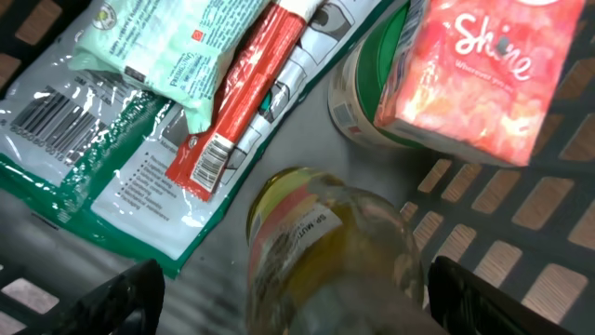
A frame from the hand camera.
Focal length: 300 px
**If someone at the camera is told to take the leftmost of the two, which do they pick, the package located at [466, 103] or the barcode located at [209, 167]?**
the barcode

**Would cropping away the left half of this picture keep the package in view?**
yes

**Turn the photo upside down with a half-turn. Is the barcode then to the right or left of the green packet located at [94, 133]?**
left

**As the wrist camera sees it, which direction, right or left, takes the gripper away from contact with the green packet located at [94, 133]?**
right

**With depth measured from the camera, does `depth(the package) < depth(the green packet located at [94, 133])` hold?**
yes

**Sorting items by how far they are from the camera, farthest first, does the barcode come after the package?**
no

